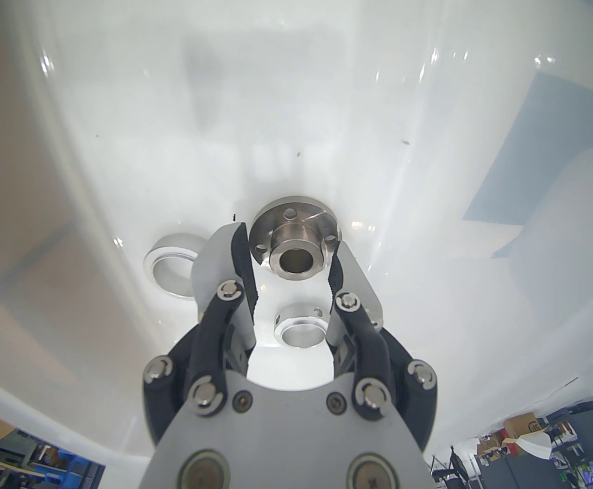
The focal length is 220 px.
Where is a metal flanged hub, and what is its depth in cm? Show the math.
Position in the image: (295, 235)
Opposite edges: (277, 274), (310, 199)
Span in the image = √((310 - 277)² + (274 - 199)²) = 82 px
Actual span ≈ 4.6 cm
Distance from the camera = focal length · actual span / span in the image = 220 · 4.6 / 82 = 12.3 cm
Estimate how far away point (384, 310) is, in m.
0.188
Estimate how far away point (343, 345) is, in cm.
8.2
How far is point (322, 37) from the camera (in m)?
0.086
